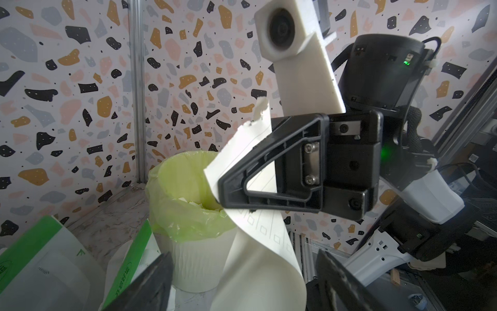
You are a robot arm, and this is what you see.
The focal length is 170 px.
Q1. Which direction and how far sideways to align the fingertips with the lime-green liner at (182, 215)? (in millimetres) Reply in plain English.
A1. The arm's lateral step to align the jaws with the lime-green liner at (182, 215) is 119 mm left.

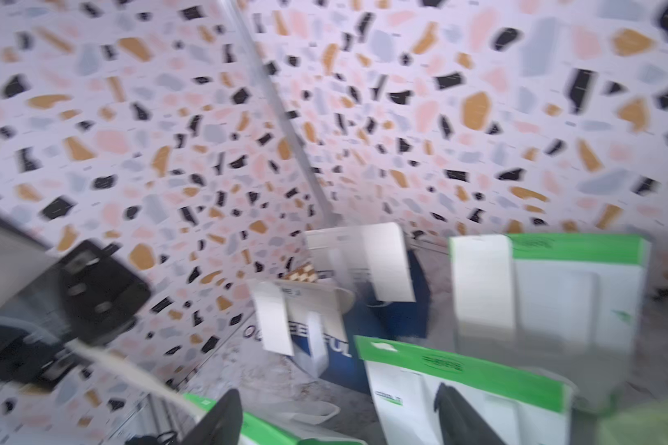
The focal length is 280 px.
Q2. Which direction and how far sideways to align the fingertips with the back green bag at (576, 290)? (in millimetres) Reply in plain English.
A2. The arm's lateral step to align the jaws with the back green bag at (576, 290) is 276 mm right.

